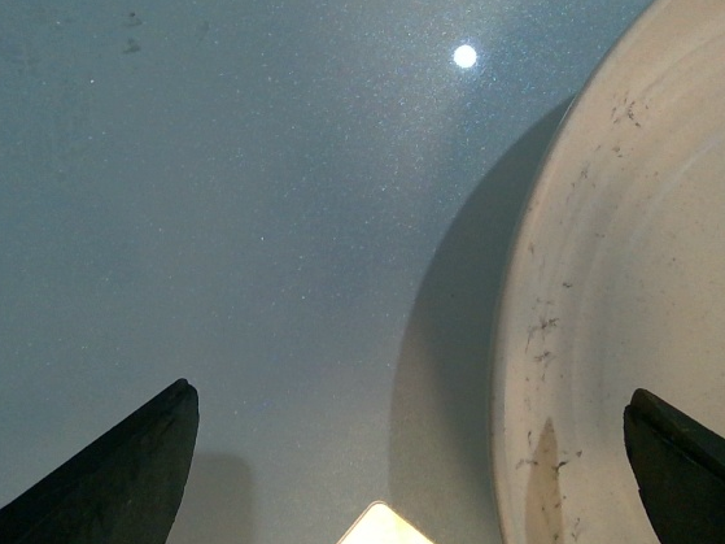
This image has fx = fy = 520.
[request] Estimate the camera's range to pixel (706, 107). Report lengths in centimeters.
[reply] 13 centimeters
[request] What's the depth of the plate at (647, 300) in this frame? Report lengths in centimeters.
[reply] 13 centimeters
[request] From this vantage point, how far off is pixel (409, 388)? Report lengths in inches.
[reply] 5 inches
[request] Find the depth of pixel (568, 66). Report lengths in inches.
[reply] 5 inches
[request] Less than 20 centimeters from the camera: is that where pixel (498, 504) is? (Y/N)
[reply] Y
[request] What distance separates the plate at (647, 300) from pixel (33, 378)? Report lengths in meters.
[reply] 0.15 meters
